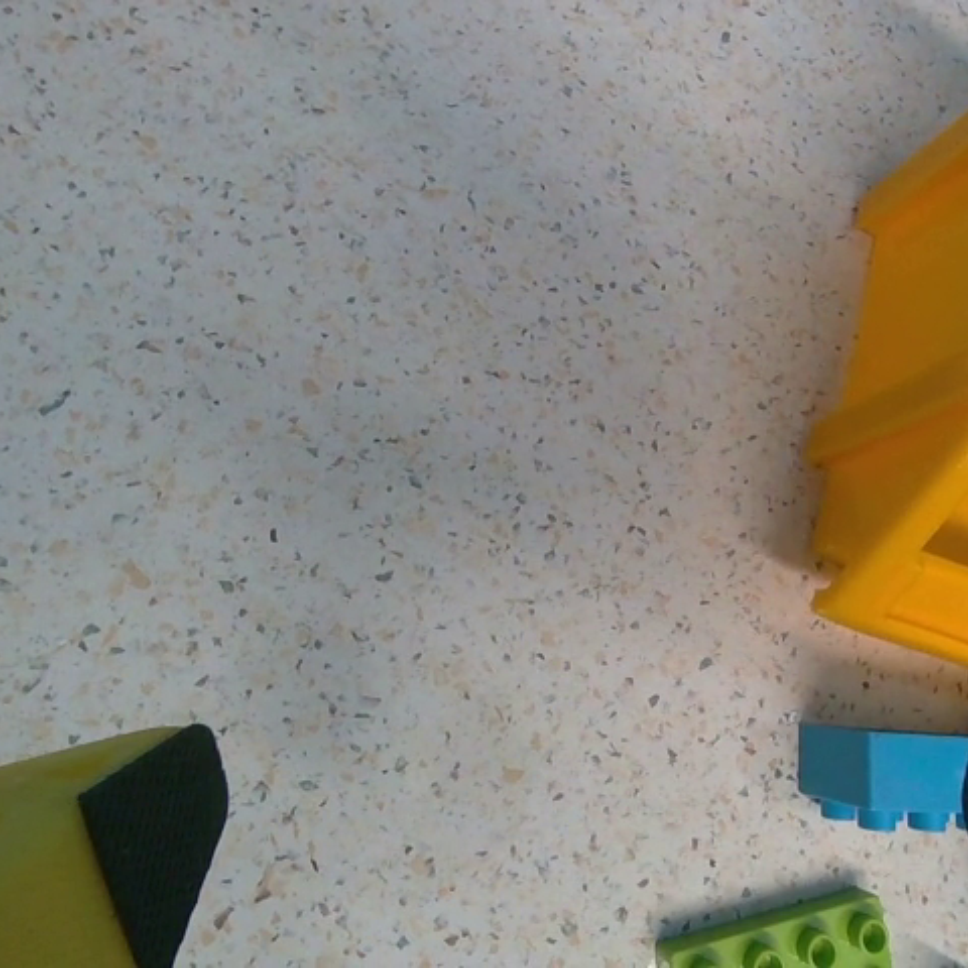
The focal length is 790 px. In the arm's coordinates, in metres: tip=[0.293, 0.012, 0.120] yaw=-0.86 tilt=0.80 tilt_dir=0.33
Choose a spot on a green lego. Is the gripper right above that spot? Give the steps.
Green lego: at (837, 928)
Where the gripper would land: (438, 727)
Error right in the image: about 0.107 m
Error up in the image: about -0.052 m
Image right, in the arm's axes = (cos(yaw), sin(yaw)) = (cos(-0.86), sin(-0.86)) = (0.652, -0.758)
Image up, in the arm's axes = (-sin(yaw), cos(yaw)) = (0.758, 0.652)
Move = error right * image right + error up * image up = 0.107 * (0.652, -0.758) + (-0.052) * (0.758, 0.652) = (0.030, -0.115) m
Target = tip + move = (0.293, 0.012) + (0.030, -0.115) = (0.323, -0.103) m
Distance to move = sqrt(0.030^2 + (-0.115)^2) = 0.119 m
Lined up (within 0.02 m)? 0.119 >= 0.02, so no
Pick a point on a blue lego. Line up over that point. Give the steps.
Blue lego: at (874, 777)
Where the gripper would land: (438, 727)
Error right in the image: about 0.104 m
Error up in the image: about -0.011 m
Image right, in the arm's axes = (cos(yaw), sin(yaw)) = (cos(-0.86), sin(-0.86)) = (0.652, -0.758)
Image up, in the arm's axes = (-sin(yaw), cos(yaw)) = (0.758, 0.652)
Move = error right * image right + error up * image up = 0.104 * (0.652, -0.758) + (-0.011) * (0.758, 0.652) = (0.059, -0.086) m
Target = tip + move = (0.293, 0.012) + (0.059, -0.086) = (0.352, -0.074) m
Distance to move = sqrt(0.059^2 + (-0.086)^2) = 0.104 m
Lined up before moving (within 0.02 m)? 0.104 >= 0.02, so no
